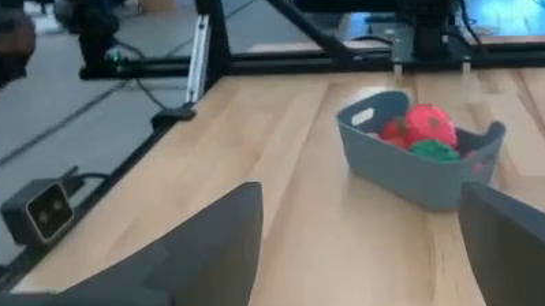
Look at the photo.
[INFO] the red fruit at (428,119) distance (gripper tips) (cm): 33.2
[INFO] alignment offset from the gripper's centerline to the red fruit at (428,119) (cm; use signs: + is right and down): [8.8, 9.4]
